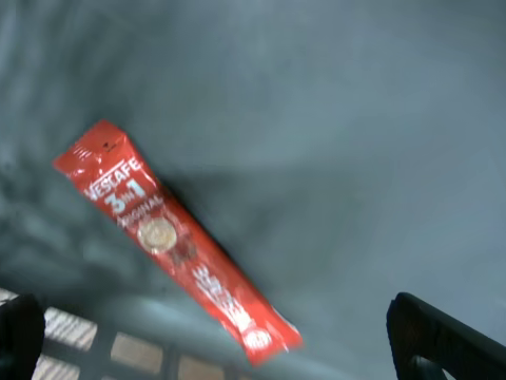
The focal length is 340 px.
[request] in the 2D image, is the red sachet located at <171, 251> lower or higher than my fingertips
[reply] higher
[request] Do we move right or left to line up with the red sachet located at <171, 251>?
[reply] left
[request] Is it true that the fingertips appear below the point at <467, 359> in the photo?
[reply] no
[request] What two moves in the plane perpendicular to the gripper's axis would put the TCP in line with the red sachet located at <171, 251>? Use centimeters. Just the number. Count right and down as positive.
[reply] [-2.1, 2.4]
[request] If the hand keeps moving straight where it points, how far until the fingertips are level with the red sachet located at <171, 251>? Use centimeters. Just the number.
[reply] 6.1
